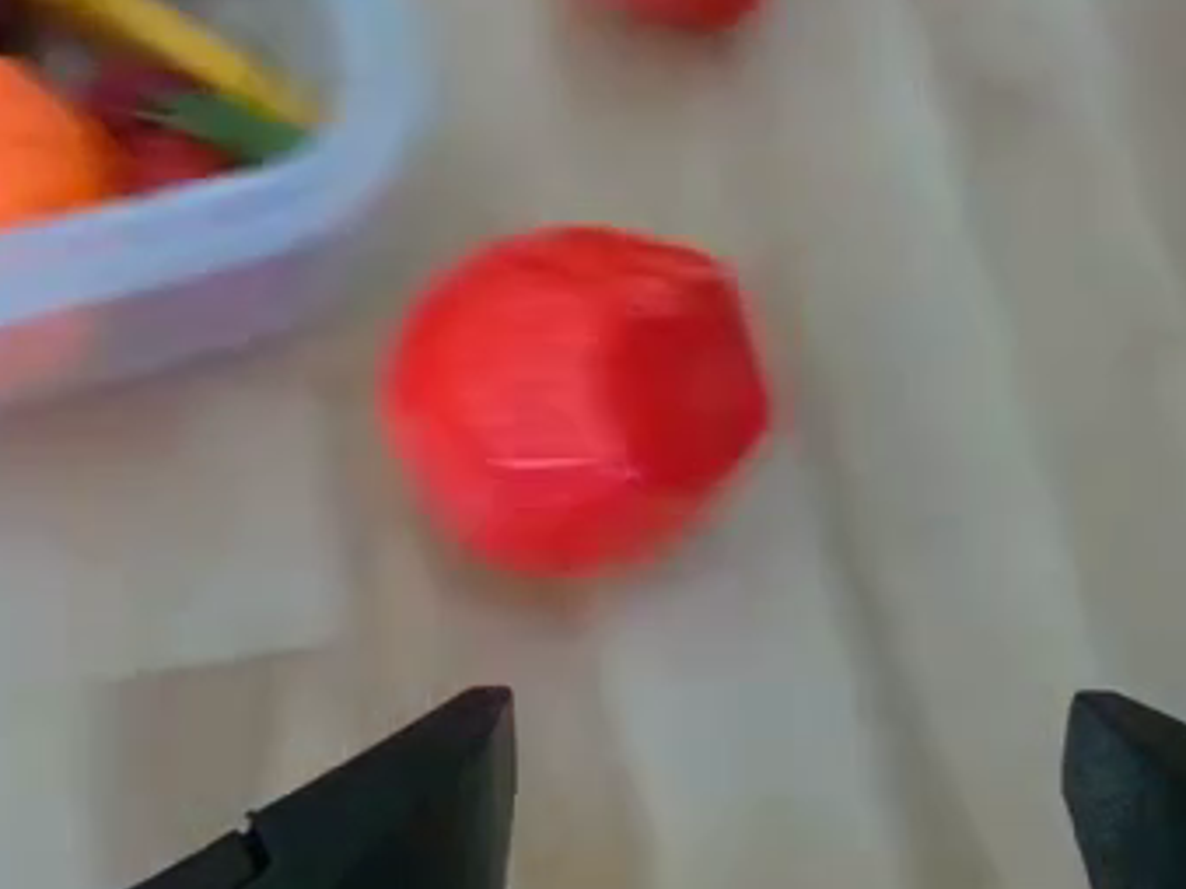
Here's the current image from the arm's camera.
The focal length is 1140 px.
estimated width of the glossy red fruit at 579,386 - 5.9 cm
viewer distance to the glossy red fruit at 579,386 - 15.8 cm
